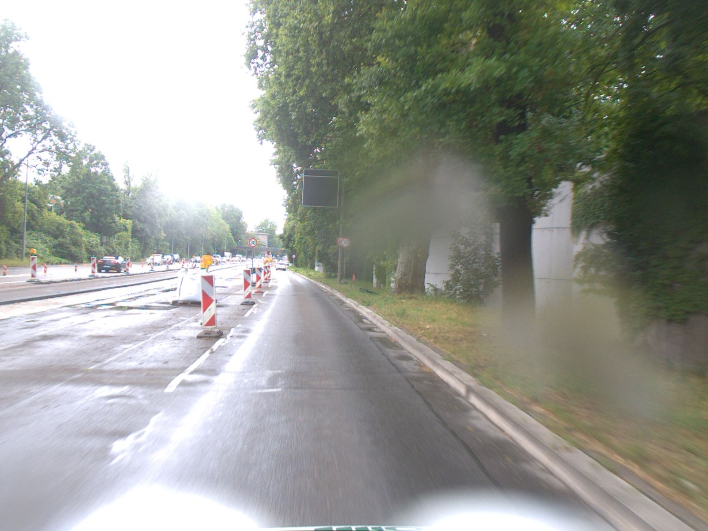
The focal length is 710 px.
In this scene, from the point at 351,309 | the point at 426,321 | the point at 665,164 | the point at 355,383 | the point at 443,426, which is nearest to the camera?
the point at 443,426

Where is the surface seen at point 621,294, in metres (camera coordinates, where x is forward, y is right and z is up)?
(14.70, 5.45, -0.57)

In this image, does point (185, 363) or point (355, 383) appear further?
point (185, 363)

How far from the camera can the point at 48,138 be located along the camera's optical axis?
55385 mm

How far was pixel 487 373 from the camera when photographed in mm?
8593

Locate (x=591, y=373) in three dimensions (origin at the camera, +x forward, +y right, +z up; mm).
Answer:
(8936, 2937, -1277)

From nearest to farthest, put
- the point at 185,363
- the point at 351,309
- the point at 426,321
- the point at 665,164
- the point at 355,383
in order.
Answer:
the point at 355,383 < the point at 185,363 < the point at 665,164 < the point at 426,321 < the point at 351,309

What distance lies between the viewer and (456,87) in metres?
12.3

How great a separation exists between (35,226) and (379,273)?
47979 millimetres

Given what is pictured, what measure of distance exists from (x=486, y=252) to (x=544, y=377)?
60.6ft

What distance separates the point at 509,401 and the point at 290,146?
43619 mm

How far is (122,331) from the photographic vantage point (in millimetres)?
15001

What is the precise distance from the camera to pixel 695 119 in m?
13.0

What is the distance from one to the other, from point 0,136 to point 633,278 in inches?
2103

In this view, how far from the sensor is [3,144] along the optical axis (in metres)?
54.3

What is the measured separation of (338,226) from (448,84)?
116 ft

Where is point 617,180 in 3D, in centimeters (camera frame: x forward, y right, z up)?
(1465, 534, 164)

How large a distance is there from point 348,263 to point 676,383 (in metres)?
46.2

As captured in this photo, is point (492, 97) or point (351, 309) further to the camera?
point (351, 309)

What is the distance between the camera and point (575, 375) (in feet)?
27.1

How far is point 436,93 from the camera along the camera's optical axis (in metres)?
12.5

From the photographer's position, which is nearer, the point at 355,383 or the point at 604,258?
the point at 355,383

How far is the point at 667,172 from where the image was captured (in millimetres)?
13160
